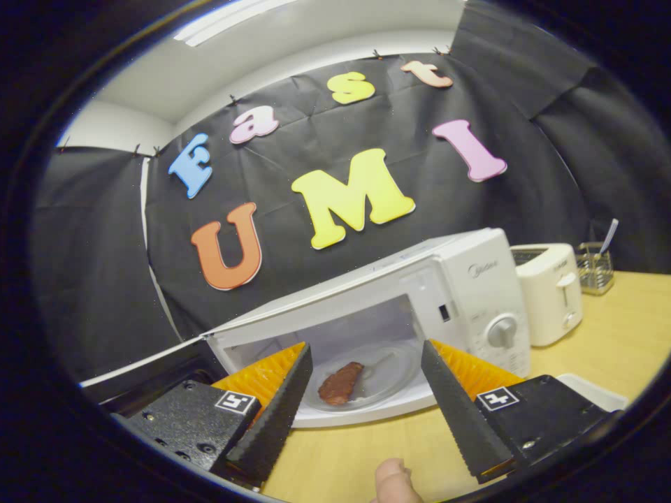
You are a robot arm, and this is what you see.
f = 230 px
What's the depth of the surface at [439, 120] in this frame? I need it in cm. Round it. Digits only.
65

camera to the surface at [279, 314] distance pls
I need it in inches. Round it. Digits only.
9

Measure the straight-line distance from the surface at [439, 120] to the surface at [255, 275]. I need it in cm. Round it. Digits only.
95

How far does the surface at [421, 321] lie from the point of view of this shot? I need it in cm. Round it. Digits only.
21

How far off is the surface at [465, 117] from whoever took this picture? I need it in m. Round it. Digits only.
0.62

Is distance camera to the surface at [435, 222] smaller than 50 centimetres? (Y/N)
N

